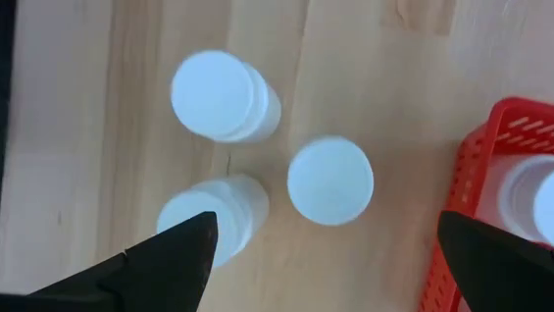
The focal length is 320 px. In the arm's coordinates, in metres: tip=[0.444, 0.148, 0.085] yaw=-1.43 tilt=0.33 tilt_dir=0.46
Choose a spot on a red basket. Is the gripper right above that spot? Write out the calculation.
Red basket: pixel (530, 127)
Where the gripper would land: (337, 215)
Gap right in the picture ≈ 0.093 m
Gap up in the picture ≈ 0.039 m
Picture right, in the arm's axes = (cos(yaw), sin(yaw)) = (cos(-1.43), sin(-1.43)) = (0.140, -0.990)
Picture up, in the arm's axes = (-sin(yaw), cos(yaw)) = (0.990, 0.140)
Move = gap right × picture right + gap up × picture up = 0.093 × (0.140, -0.990) + 0.039 × (0.990, 0.140) = (0.052, -0.087) m
Goal = tip + move = (0.444, 0.148) + (0.052, -0.087) = (0.496, 0.061) m
Distance to move = √(0.052² + (-0.087)²) = 0.101 m
Lined up (within 0.02 m)? 0.101 ≥ 0.02, so no
